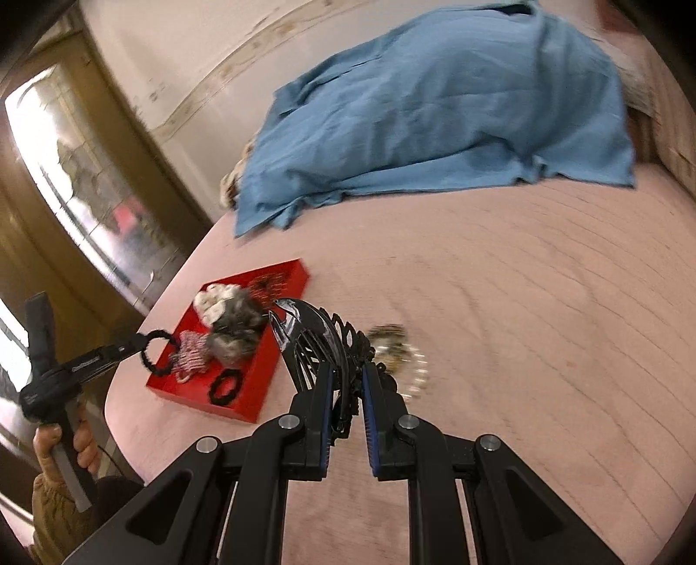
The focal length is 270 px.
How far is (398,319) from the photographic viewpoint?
11.15 inches

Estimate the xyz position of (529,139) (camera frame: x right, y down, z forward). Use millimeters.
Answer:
(343, -296, 336)

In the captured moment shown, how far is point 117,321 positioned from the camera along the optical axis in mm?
797

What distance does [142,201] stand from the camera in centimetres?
88.2

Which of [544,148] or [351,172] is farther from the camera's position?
[351,172]

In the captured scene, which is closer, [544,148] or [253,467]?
[253,467]

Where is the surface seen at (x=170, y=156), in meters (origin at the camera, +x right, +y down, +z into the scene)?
(-0.835, -0.692, 0.950)

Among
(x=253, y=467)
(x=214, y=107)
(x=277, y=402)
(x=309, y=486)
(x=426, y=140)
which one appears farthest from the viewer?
(x=214, y=107)

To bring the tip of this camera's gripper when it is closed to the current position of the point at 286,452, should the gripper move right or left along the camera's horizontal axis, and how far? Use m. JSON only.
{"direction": "left", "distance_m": 0.018}

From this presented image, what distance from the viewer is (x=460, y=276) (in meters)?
0.285

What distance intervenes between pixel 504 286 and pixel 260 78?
0.996m

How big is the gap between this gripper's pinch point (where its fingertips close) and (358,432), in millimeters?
115

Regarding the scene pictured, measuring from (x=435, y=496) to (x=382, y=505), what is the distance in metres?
0.156

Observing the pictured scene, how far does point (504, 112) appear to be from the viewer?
0.316 meters

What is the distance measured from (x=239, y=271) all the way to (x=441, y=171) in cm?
45.3

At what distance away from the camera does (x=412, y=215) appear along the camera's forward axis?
406 millimetres

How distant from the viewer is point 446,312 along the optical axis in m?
0.262

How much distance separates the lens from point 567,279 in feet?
0.696

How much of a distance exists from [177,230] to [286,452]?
1.311m

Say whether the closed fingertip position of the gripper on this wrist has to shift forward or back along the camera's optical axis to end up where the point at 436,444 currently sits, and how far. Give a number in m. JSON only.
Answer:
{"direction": "back", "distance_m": 0.063}

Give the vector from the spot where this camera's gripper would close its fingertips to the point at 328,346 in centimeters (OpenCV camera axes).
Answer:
(-0.9, -1.3, 0.4)

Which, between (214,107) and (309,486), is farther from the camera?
(214,107)

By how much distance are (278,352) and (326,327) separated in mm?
193

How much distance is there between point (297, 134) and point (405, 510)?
29.66 inches

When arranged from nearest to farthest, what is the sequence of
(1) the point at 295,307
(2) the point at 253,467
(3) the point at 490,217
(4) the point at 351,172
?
(2) the point at 253,467 → (1) the point at 295,307 → (3) the point at 490,217 → (4) the point at 351,172

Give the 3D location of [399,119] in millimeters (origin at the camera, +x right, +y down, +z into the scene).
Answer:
(104, -341, 411)

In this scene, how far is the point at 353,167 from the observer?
1.695 ft
